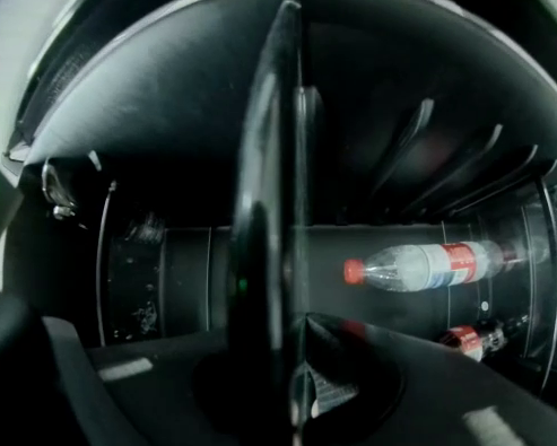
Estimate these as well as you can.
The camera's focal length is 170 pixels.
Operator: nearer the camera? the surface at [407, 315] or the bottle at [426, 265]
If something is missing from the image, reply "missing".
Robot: The bottle at [426, 265].
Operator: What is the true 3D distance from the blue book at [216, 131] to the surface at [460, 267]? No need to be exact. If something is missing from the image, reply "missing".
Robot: missing
